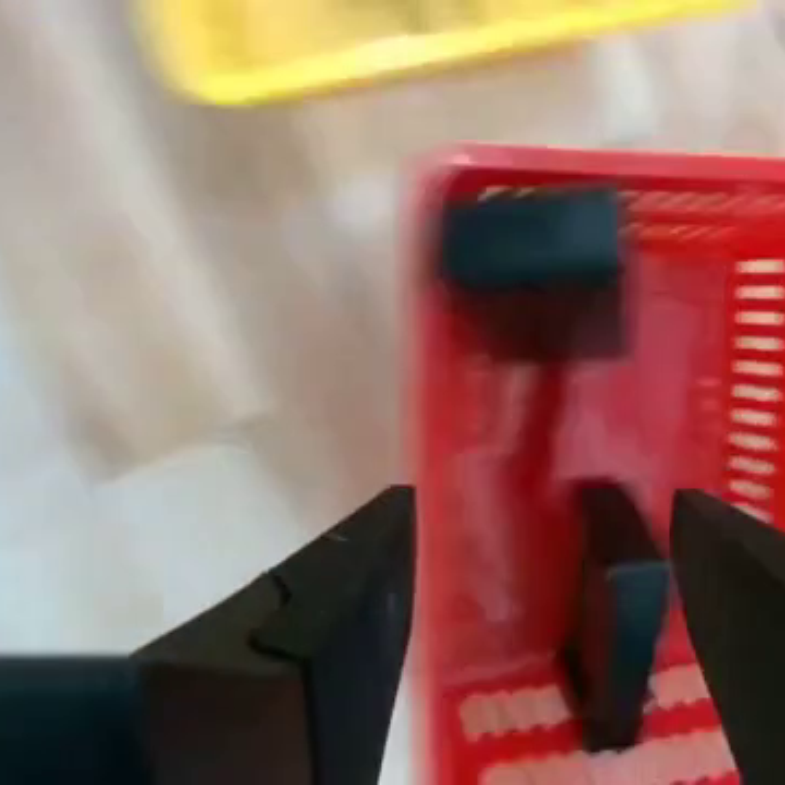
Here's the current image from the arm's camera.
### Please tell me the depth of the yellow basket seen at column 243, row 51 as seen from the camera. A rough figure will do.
~17 centimeters

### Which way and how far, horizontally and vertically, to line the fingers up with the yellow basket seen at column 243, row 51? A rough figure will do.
7 centimeters left / 7 centimeters up

